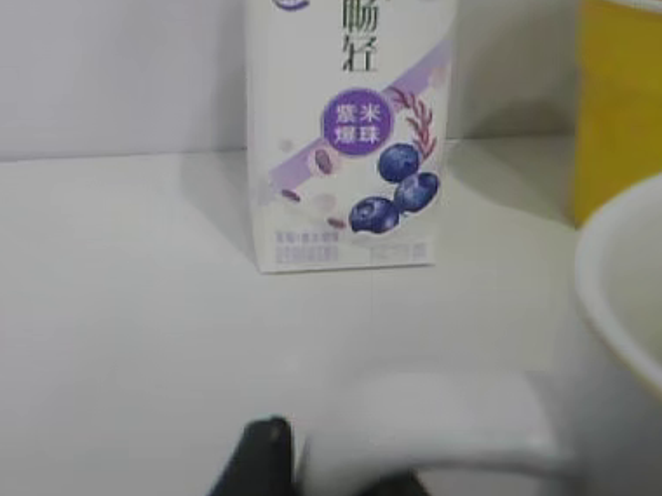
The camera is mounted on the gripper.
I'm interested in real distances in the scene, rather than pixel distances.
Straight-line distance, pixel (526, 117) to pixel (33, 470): 240mm.
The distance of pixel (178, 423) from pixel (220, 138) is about 154mm.
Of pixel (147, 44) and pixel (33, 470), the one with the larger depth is pixel (147, 44).
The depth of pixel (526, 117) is 347mm.
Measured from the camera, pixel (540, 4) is 325mm away.
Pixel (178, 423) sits 193mm from the camera.
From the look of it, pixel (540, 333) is 230mm from the camera.
